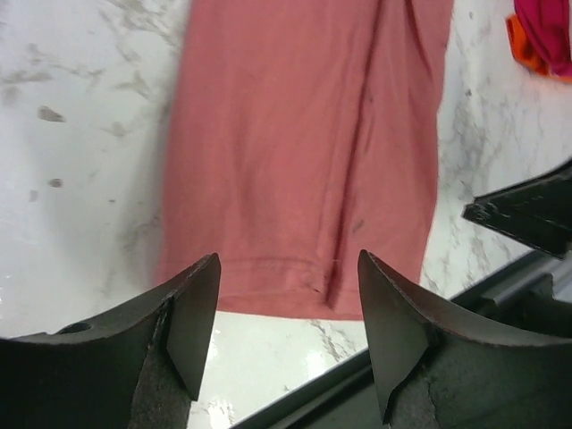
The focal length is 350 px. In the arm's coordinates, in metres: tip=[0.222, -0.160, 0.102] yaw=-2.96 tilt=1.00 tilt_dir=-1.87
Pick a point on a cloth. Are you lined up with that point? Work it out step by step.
Cloth: pixel (300, 167)
Where the gripper would land, going straight down: (207, 241)
Offset right in the picture: about 0.075 m
Offset up in the picture: about 0.051 m
Picture right, in the arm's axes = (cos(yaw), sin(yaw)) = (cos(-2.96), sin(-2.96)) = (-0.984, -0.181)
Picture up, in the arm's axes = (-sin(yaw), cos(yaw)) = (0.181, -0.984)
Move = offset right * picture right + offset up * picture up = 0.075 * (-0.984, -0.181) + 0.051 * (0.181, -0.984) = (-0.065, -0.064) m
New position = tip + move = (0.222, -0.160) + (-0.065, -0.064) = (0.157, -0.224) m
Length of the move = sqrt((-0.065)^2 + (-0.064)^2) = 0.091 m
Lined up (within 0.02 m)? 0.091 >= 0.02, so no
